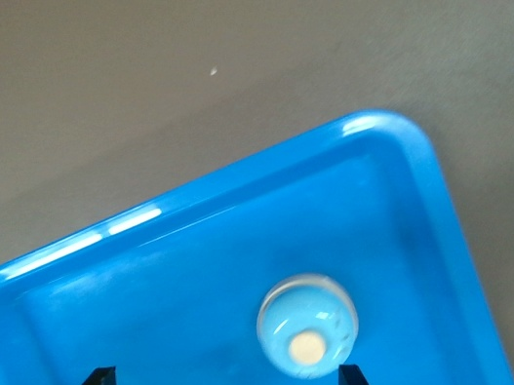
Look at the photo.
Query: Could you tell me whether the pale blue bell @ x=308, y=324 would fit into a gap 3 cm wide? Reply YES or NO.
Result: NO.
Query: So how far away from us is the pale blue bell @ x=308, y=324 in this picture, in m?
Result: About 0.222 m.
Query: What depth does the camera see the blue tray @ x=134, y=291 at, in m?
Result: About 0.273 m.
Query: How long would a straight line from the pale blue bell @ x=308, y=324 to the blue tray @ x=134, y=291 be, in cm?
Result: About 13.0 cm.
